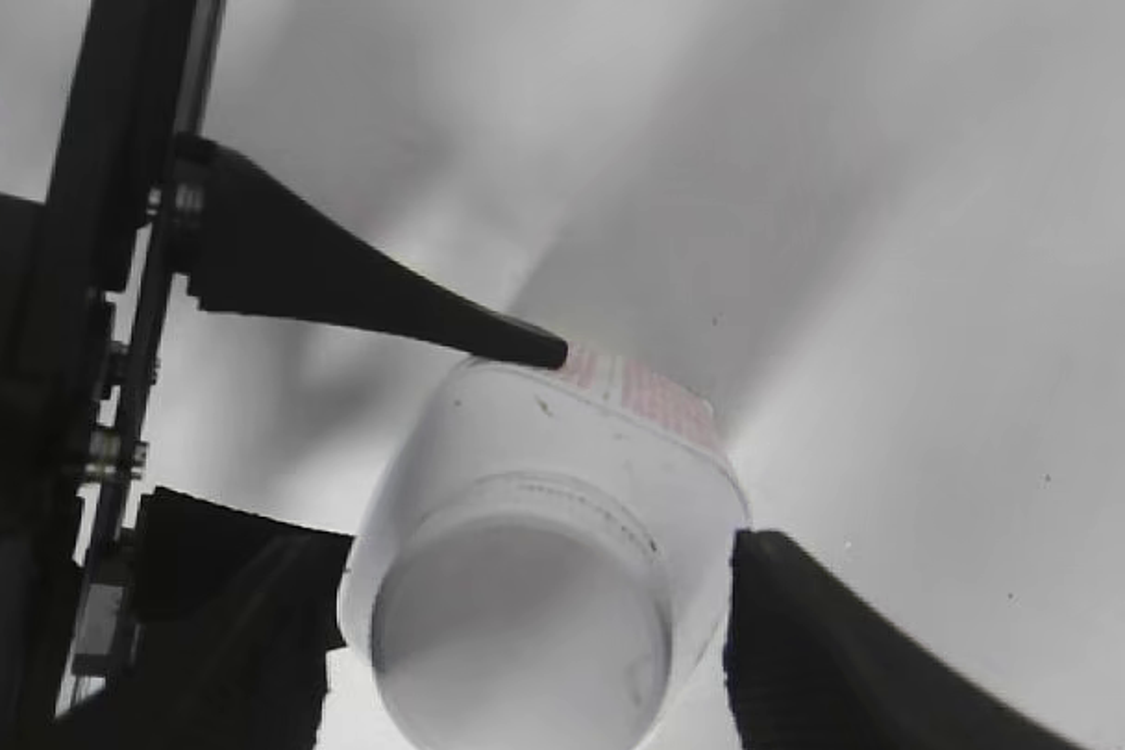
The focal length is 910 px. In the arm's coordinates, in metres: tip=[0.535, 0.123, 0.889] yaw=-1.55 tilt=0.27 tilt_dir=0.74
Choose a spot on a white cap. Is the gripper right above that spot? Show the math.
White cap: pixel (522, 647)
Going straight down, the gripper lands at: (528, 602)
Error right in the picture ~ 0.000 m
Error up in the picture ~ -0.004 m
Picture right, in the arm's axes = (cos(yaw), sin(yaw)) = (cos(-1.55), sin(-1.55)) = (0.021, -1.000)
Picture up, in the arm's axes = (-sin(yaw), cos(yaw)) = (1.000, 0.021)
Move = error right * picture right + error up * picture up = 0.000 * (0.021, -1.000) + (-0.004) * (1.000, 0.021) = (-0.004, 0.000) m
New position = tip + move = (0.535, 0.123) + (-0.004, 0.000) = (0.531, 0.123) m
Length of the move = sqrt((-0.004)**2 + 0.000**2) = 0.004 m
Lined up (within 0.02 m)? 0.004 < 0.02, so yes
